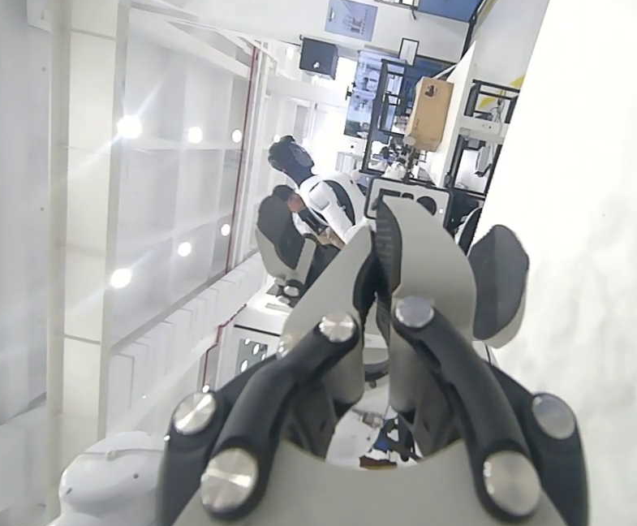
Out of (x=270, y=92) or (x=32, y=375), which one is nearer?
(x=32, y=375)

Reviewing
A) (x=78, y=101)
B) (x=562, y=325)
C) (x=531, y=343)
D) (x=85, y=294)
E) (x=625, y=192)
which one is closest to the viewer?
(x=625, y=192)

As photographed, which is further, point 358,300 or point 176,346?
point 176,346

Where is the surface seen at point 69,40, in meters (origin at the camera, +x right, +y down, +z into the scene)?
(-1.739, -1.635, 2.968)

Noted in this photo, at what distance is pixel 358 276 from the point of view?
0.343ft

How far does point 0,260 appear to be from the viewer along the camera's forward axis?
343.1cm

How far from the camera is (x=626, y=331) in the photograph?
0.628 ft

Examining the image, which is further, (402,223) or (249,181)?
(249,181)

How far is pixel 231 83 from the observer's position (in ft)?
14.96

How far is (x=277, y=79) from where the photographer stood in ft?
16.15

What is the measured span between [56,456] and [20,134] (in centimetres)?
294.1

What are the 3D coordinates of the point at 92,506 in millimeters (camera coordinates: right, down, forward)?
(-242, 271, 523)

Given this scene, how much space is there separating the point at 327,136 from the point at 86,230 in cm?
288.6

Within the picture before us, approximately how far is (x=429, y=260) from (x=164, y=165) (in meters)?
4.51

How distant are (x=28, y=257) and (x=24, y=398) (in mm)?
1335

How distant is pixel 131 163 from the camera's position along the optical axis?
3.84 metres

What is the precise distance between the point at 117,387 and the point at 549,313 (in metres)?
4.76

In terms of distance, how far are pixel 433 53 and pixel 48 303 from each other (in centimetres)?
430.5

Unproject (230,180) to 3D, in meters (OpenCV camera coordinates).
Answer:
(-1.113, -1.150, 5.225)

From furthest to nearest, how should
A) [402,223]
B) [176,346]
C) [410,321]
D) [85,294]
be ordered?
1. [176,346]
2. [85,294]
3. [402,223]
4. [410,321]

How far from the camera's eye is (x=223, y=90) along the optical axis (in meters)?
4.50

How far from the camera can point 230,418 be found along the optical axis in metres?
0.08

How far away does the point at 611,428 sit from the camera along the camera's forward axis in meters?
0.20
